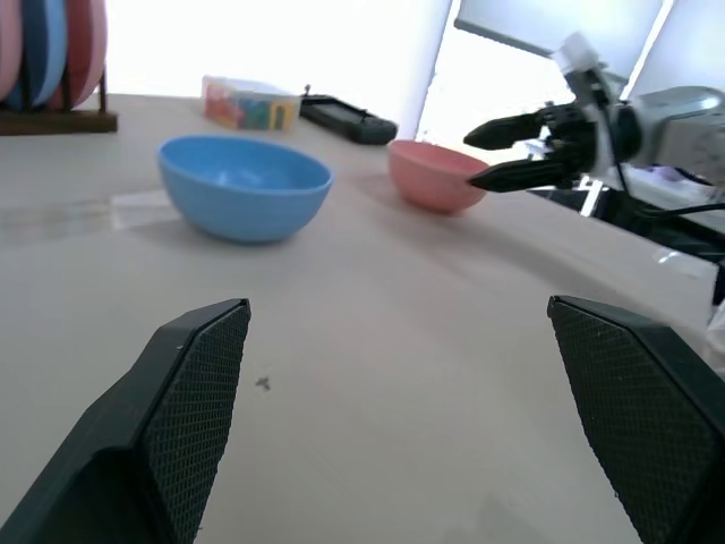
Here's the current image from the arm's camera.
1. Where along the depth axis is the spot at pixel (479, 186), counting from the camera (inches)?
17.5
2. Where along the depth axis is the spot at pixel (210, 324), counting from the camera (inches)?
3.3
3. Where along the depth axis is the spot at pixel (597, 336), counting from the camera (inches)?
3.2
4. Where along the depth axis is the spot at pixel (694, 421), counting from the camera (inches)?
2.4
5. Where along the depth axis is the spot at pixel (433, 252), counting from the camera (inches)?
16.0
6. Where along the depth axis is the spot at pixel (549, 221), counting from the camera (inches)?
23.1
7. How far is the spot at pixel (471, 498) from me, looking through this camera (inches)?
7.3
